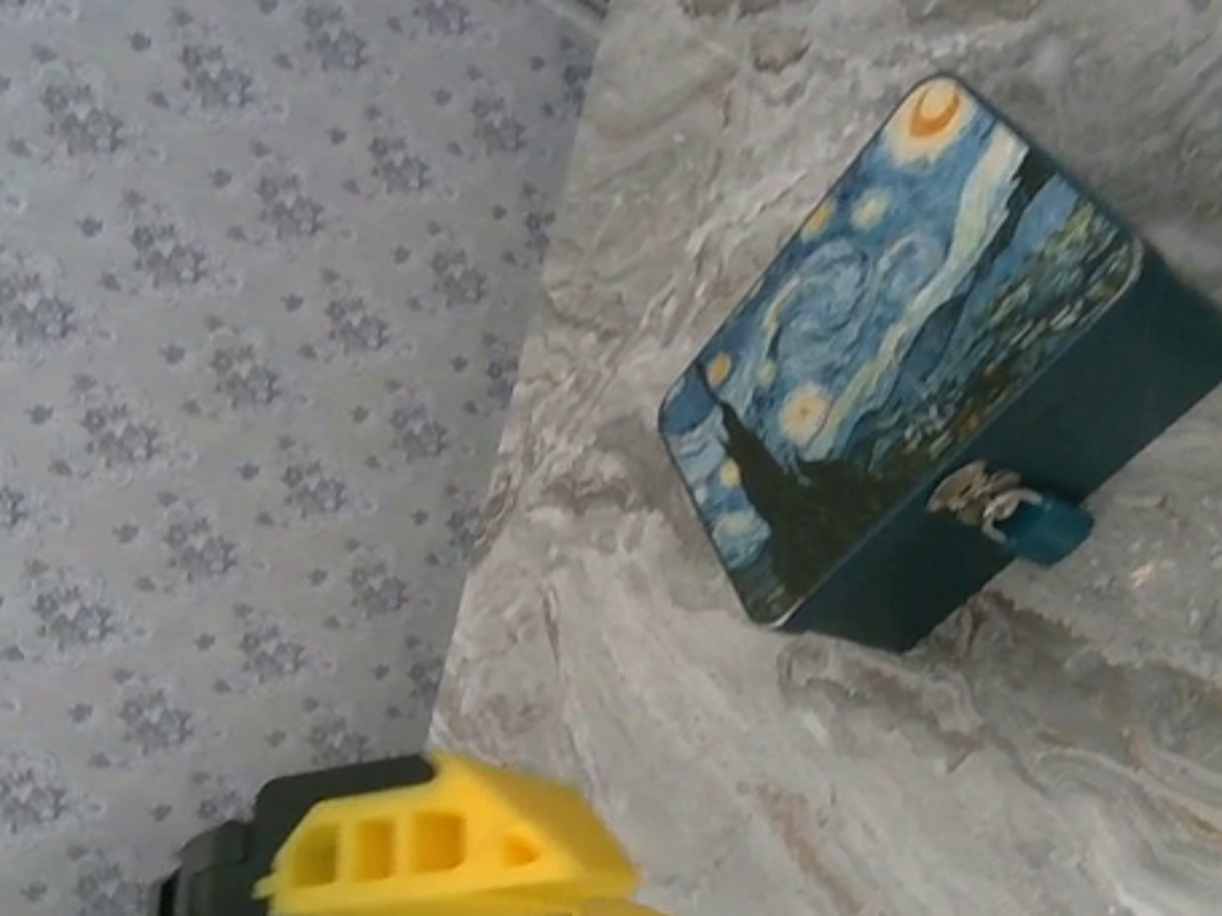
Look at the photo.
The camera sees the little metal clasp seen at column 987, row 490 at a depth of 34.3 cm.
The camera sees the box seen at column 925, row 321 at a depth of 34.7 cm.
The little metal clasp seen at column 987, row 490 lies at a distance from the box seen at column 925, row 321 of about 6.0 cm.
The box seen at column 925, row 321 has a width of 17.2 cm.
